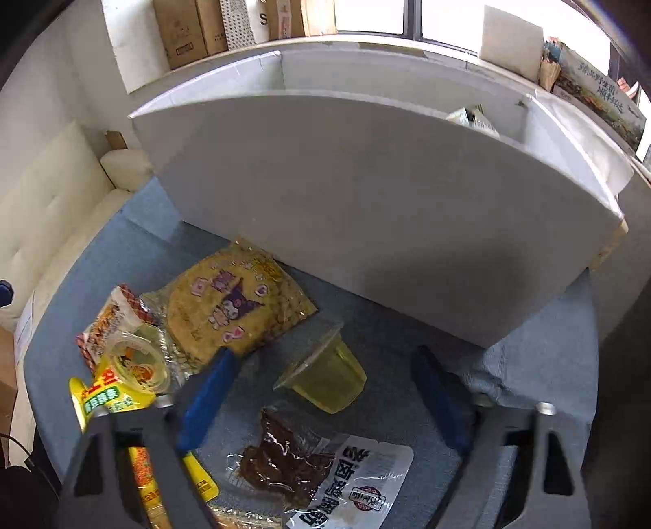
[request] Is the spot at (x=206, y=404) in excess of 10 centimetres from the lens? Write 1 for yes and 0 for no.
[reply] 0
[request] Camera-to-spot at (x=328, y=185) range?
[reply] 9.7 centimetres
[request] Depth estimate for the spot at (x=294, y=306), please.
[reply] 14.5 centimetres
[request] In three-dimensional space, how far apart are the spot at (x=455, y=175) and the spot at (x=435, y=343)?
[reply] 10.5 centimetres
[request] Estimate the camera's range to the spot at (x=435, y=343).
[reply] 13.8 centimetres
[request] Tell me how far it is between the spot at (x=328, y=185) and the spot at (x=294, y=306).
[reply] 7.4 centimetres
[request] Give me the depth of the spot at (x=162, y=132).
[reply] 11.3 centimetres
